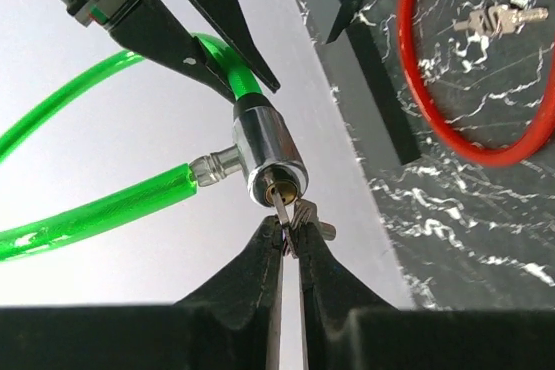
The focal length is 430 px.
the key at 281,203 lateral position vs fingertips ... Left: 0.3 centimetres.
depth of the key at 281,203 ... 14.7 centimetres.
